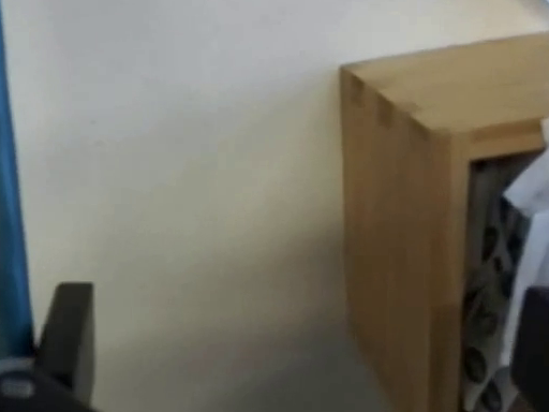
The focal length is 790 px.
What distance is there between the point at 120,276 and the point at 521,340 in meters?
0.116

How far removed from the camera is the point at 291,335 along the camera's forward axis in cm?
25.6

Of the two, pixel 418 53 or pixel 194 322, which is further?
pixel 194 322

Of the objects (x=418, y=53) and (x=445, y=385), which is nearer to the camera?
(x=445, y=385)

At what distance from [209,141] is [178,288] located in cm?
4.8

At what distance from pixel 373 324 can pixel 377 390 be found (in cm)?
5.3

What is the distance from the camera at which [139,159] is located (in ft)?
0.717

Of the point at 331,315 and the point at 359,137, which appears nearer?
the point at 359,137

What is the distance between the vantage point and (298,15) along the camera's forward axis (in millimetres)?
213

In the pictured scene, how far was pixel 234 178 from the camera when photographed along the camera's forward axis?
228mm

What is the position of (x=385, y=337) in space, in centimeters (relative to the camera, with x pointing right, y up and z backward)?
(3.0, -3.6, -22.3)

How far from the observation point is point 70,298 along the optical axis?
0.142 metres

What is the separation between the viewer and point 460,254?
0.592 ft

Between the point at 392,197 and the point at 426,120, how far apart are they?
2.7 cm

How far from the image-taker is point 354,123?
218 millimetres

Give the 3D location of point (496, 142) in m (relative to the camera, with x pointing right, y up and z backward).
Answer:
(0.045, 0.013, -0.172)

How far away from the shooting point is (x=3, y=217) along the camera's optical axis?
0.402 feet
